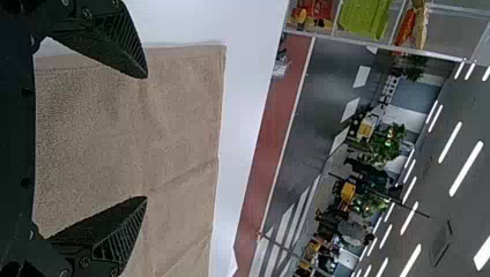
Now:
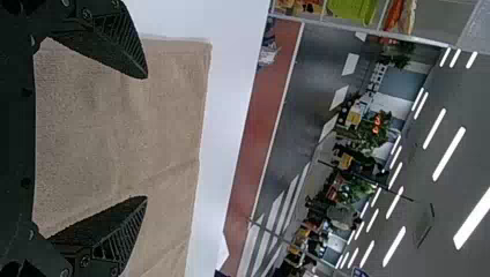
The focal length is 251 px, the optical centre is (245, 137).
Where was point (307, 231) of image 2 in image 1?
[318, 246]
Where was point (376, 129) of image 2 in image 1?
[388, 142]
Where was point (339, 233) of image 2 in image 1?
[350, 249]
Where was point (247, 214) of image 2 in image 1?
[257, 226]
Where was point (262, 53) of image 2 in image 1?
[275, 67]
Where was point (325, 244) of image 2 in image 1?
[336, 259]
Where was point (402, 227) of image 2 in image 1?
[418, 245]
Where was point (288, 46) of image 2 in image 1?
[299, 60]
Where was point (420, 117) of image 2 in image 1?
[434, 130]
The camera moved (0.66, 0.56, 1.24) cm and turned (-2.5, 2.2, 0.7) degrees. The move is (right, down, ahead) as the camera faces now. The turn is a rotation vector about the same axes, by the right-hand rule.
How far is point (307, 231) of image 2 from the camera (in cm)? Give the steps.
In image 1: (318, 246)
Lens distortion: small
Without the rotation = (318, 246) rotated by (2.5, -2.2, -0.7) degrees = (308, 231)
Shift in x = 308 - 307 = 1 px, too small to triangulate
Depth by eye ≈ 836.0 cm
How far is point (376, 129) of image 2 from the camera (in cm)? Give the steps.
In image 1: (388, 142)
Lens distortion: small
Without the rotation = (388, 142) rotated by (2.5, -2.2, -0.7) degrees = (376, 129)
Shift in x = 376 - 376 = 0 px, too small to triangulate
Depth by eye ≈ 837.3 cm
